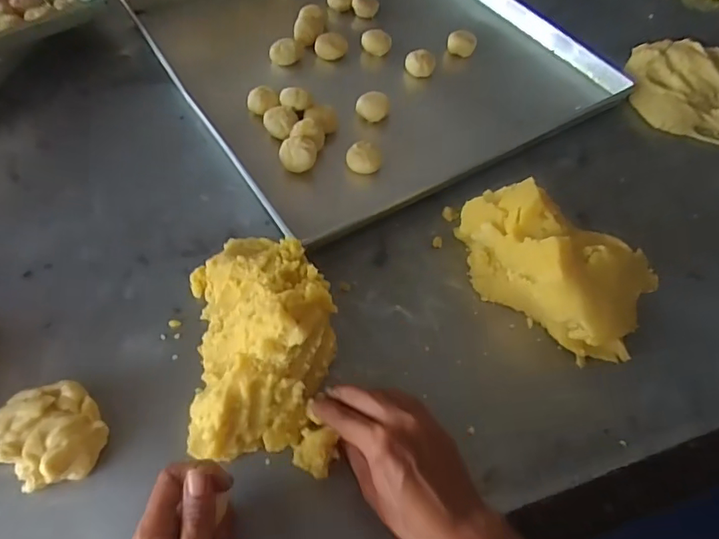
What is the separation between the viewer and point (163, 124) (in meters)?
0.582

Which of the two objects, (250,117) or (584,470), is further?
(250,117)

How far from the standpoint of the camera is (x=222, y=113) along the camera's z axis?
0.644 meters

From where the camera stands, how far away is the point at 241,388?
0.407 meters

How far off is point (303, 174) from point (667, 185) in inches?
16.79

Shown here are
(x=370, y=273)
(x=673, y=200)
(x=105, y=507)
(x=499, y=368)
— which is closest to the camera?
(x=105, y=507)

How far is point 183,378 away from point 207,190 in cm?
21.2

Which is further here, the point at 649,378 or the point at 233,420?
the point at 649,378

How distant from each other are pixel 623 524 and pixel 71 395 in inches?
17.57

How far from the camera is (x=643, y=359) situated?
48.1cm

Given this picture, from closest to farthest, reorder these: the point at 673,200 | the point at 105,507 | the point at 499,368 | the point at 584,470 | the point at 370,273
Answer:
1. the point at 105,507
2. the point at 584,470
3. the point at 499,368
4. the point at 370,273
5. the point at 673,200

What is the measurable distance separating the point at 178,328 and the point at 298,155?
22.5 centimetres

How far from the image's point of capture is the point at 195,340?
0.467 m

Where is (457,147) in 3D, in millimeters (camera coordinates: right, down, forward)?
(120, -149, 625)

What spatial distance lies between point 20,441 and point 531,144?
587mm

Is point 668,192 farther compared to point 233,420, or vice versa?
point 668,192

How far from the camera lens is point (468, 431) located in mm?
435

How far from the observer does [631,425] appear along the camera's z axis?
0.444 metres

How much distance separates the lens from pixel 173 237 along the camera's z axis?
1.749 ft

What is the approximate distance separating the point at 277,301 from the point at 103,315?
0.610 feet

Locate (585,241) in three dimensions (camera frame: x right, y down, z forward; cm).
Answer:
(20.0, -2.5, 45.6)

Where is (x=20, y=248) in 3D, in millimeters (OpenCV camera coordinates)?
(-330, -20, 500)

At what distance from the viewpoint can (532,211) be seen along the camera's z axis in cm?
47.3
